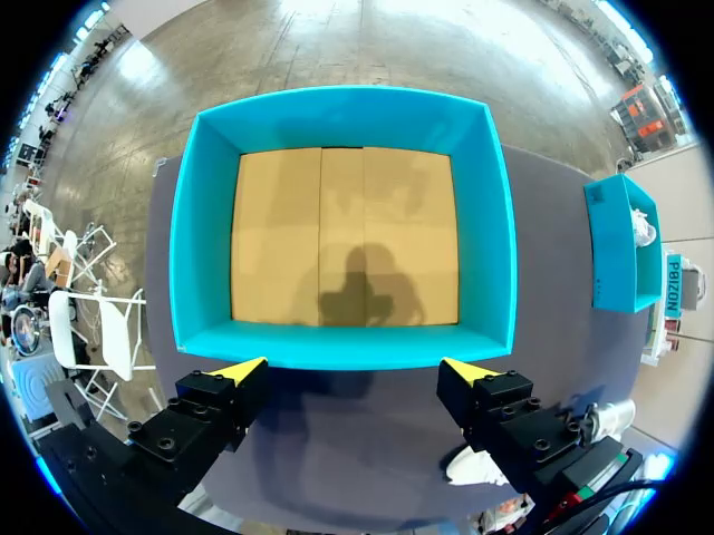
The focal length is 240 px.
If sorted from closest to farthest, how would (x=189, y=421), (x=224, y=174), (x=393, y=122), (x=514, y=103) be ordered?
1. (x=189, y=421)
2. (x=393, y=122)
3. (x=224, y=174)
4. (x=514, y=103)

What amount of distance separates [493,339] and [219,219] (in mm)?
398

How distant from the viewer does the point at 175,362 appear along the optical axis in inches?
13.46

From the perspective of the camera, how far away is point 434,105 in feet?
0.719

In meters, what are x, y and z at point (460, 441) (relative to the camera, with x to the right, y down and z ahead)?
(0.208, 0.335, 0.344)

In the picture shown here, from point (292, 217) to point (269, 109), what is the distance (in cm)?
16.4

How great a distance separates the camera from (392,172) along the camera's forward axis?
1.108ft

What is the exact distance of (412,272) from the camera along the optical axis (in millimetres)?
338

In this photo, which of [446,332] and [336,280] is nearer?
[446,332]

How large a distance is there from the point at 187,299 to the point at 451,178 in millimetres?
412

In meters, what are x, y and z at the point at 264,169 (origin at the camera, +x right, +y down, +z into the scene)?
(-0.146, -0.167, 0.337)

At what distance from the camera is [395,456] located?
1.128 feet

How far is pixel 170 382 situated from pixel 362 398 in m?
0.402

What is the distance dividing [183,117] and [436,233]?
76.72 inches

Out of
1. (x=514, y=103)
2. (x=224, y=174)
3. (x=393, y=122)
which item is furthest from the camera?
(x=514, y=103)

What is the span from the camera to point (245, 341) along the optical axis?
0.243m

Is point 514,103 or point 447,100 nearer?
point 447,100

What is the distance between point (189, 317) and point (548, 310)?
1.931ft

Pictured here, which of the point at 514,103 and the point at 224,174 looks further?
the point at 514,103

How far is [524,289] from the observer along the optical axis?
1.133ft

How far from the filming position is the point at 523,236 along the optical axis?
345 millimetres

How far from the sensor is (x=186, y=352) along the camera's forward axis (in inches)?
7.95

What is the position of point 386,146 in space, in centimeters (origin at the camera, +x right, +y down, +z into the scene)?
(4.9, -20.0, 33.3)
